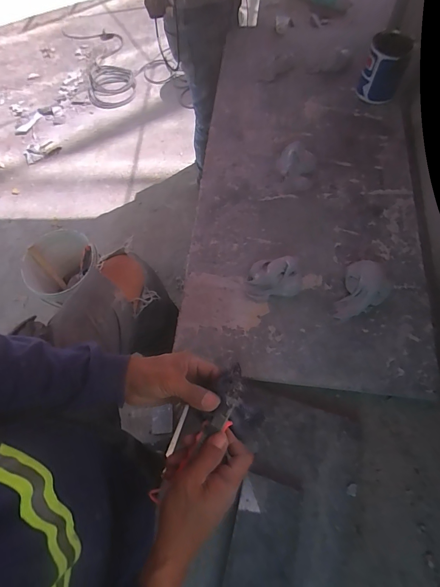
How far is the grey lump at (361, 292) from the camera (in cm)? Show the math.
Edge pixels: (358, 261), (358, 315)
Real span ~ 10.5 cm
Span in the image = 315 - 261 = 54 px
Focal length ~ 320 px
Depth = focal length * real span / span in the image = 320 * 10.5 / 54 = 62.2 cm
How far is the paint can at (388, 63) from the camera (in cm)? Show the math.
Edge pixels: (397, 31), (372, 104)
Real span ~ 19.9 cm
Span in the image = sqrt((397 - 372)**2 + (104 - 31)**2) = 77 px
Depth = focal length * real span / span in the image = 320 * 19.9 / 77 = 82.7 cm
